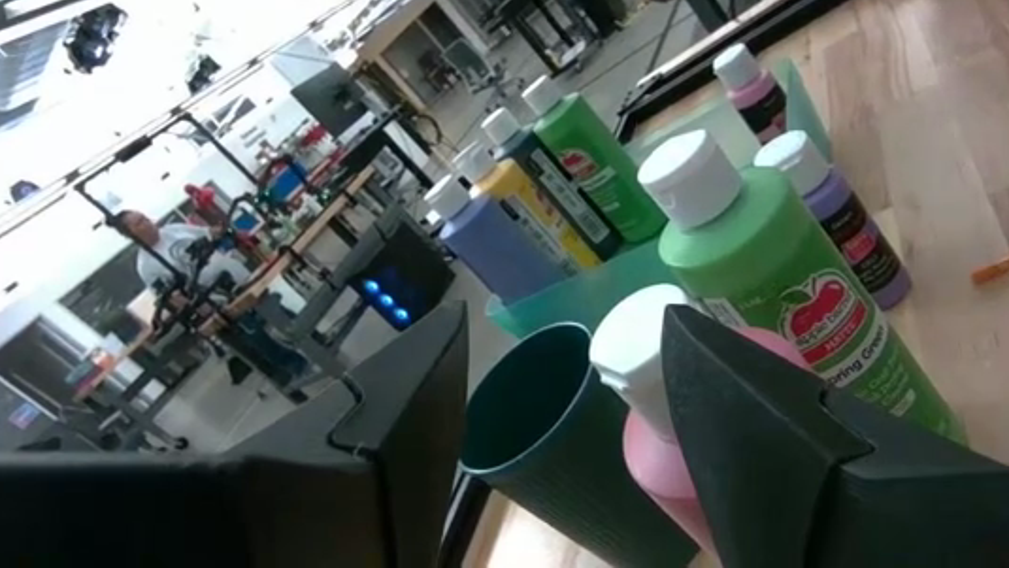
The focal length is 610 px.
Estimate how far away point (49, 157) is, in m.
3.589
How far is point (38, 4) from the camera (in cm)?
251.6
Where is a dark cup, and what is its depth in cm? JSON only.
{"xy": [606, 510], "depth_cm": 24.9}
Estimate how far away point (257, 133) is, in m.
3.939
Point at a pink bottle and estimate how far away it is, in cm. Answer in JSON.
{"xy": [623, 351], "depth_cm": 13.1}
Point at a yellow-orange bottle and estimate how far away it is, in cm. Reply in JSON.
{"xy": [498, 180], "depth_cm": 47.9}
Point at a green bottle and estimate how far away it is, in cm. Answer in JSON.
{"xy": [568, 127], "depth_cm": 49.7}
